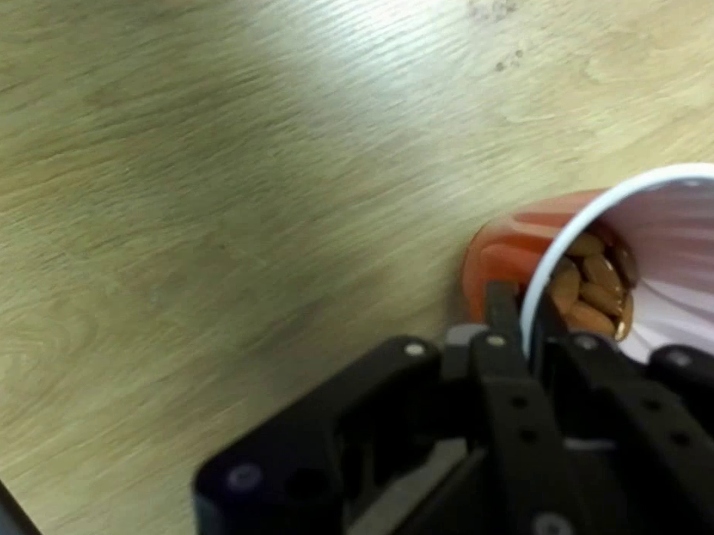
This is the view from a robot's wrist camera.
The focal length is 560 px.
Can you tell me which is farther away, the surface at <210, 513> or the surface at <266, 104>?
the surface at <266, 104>
From this vantage point, how far off is the surface at <485, 86>, in centimetres?
about 29.3 cm
How far into the scene is the surface at <581, 161>, counting from the camera, in centimetres?
about 30.3 cm
which one is more distant the surface at <119, 55> or the surface at <625, 389>
the surface at <119, 55>
